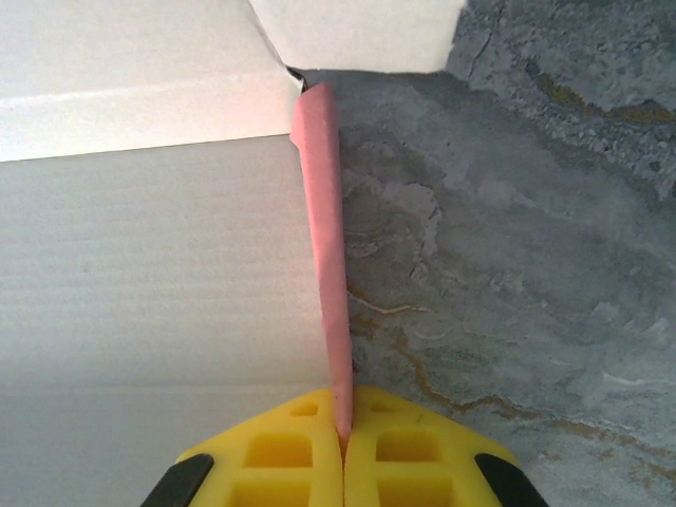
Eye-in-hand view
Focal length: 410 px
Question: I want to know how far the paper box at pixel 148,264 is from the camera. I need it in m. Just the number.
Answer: 0.104

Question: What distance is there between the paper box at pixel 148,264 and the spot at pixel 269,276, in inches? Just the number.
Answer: 1.3

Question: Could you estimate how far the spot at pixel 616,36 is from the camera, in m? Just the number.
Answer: 0.089

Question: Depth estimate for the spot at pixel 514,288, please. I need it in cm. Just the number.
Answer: 9.5

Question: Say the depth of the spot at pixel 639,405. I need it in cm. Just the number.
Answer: 9.3

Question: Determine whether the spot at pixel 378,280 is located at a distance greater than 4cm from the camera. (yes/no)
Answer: Yes.

